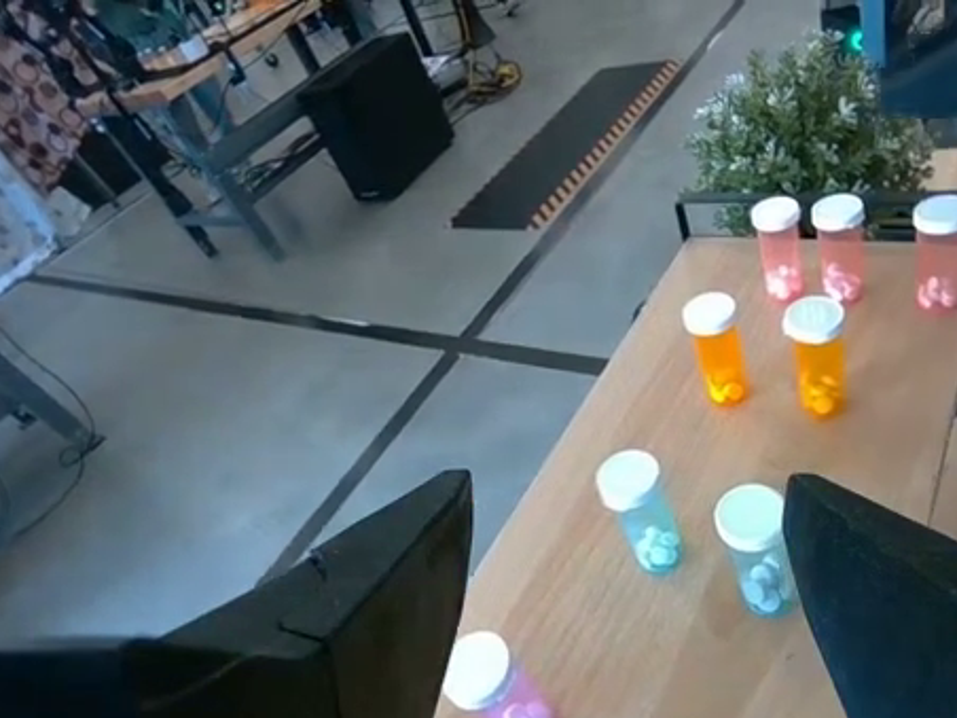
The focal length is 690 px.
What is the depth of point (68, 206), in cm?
381.1
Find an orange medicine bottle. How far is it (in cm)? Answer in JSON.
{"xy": [710, 310], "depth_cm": 34.6}
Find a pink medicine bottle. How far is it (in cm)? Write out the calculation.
Location: (775, 214)
Edge pixels: (774, 197), (778, 299)
Apparent size = √((778 - 774)² + (299 - 197)²) = 102 px
Actual size ≈ 6.2 cm
Distance from the camera = focal length × actual size / apparent size = 690 × 6.2 / 102 = 41.9 cm
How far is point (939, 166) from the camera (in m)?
0.720
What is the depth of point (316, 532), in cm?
183.2
